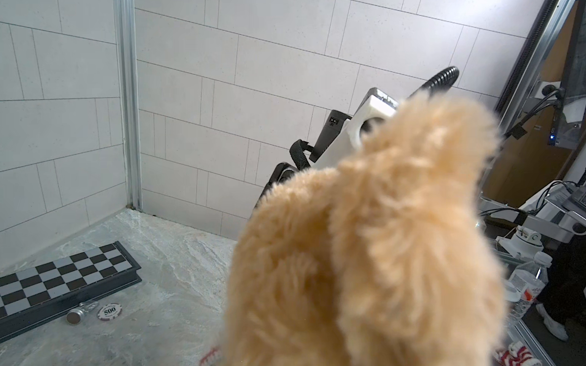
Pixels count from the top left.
The Euclidean distance from the surface at x=539, y=277 to the surface at x=374, y=57 measures 693 millimeters.
Between the surface at x=96, y=142 and the surface at x=413, y=51, the more distant from the lens is the surface at x=96, y=142.
A string stretched from the surface at x=96, y=142 to the surface at x=559, y=122 would measure 1203 millimeters.
The depth of the surface at x=374, y=57 is 662 millimeters.
